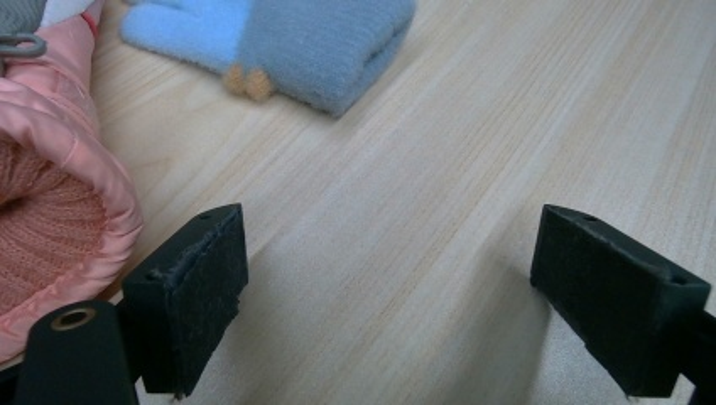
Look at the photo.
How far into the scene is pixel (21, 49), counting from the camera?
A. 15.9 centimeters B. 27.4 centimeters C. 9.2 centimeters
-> C. 9.2 centimeters
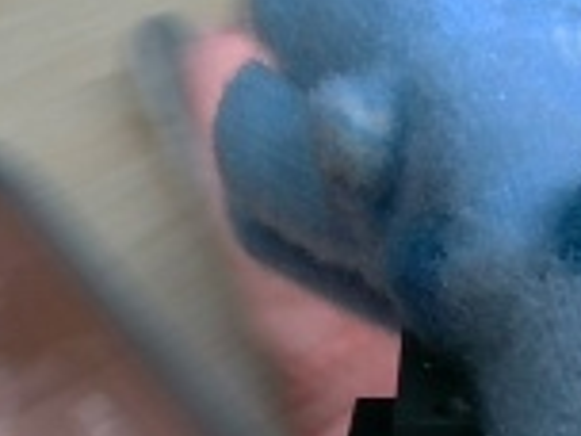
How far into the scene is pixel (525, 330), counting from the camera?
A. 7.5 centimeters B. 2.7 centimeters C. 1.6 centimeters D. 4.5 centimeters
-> A. 7.5 centimeters
